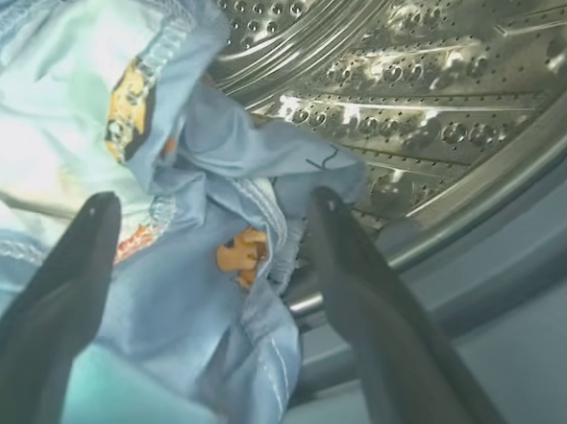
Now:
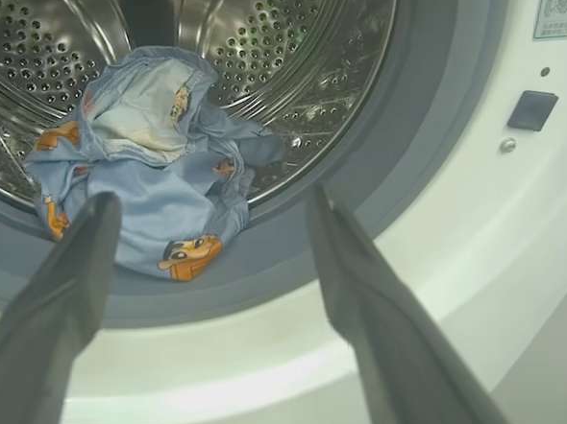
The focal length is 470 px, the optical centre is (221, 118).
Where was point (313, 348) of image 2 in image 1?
out of view
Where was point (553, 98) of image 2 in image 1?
out of view
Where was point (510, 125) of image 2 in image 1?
out of view
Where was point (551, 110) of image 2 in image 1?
out of view
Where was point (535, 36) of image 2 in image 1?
out of view
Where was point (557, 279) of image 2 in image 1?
out of view
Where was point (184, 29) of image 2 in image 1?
out of view
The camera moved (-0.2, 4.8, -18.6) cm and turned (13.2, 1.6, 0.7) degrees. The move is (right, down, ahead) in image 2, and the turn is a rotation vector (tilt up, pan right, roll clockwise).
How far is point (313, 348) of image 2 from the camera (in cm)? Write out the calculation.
In image 1: out of view, so can't triangulate
Depth by eye ≈ 30.7 cm
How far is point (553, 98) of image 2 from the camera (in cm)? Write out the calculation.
In image 1: out of view, so can't triangulate
Depth by eye ≈ 24.1 cm
